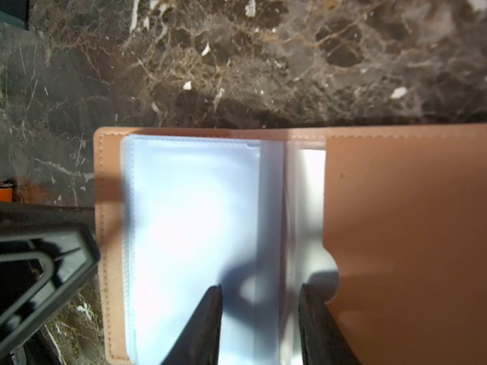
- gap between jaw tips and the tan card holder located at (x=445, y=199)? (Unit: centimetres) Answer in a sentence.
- The Euclidean distance from the gripper fingertips to the tan card holder located at (x=445, y=199) is 7 centimetres.
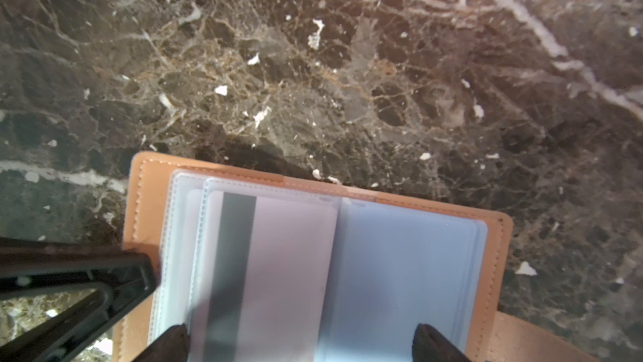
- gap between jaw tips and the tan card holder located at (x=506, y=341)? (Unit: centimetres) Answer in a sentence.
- The Euclidean distance from the gripper fingertips to the tan card holder located at (x=506, y=341) is 10 centimetres.
